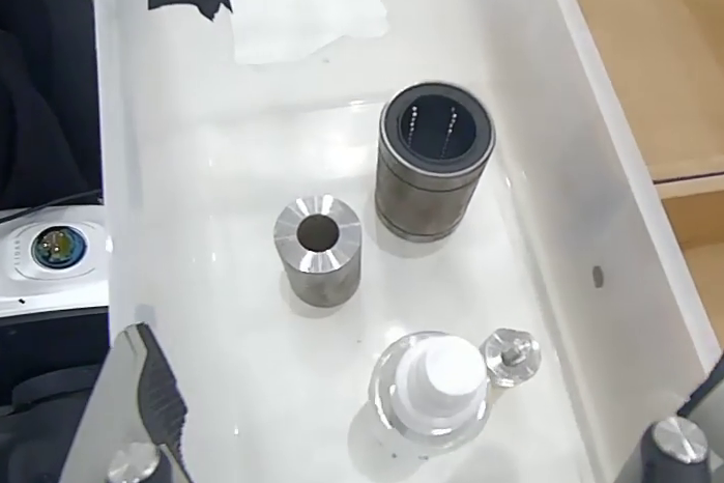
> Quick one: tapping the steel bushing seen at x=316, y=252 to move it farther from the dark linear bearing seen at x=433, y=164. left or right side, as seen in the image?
right
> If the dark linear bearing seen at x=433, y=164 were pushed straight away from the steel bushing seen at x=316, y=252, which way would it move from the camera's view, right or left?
right
